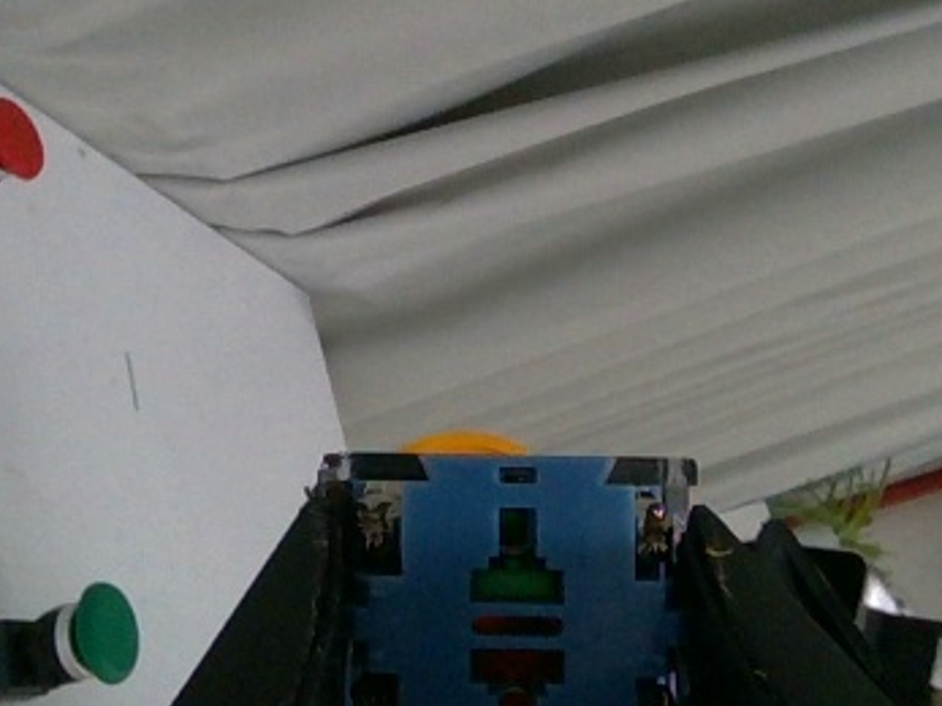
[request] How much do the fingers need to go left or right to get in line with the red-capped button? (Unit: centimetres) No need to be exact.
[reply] 17 cm left.
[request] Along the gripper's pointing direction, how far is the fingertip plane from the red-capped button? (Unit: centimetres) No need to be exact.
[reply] 35 cm.
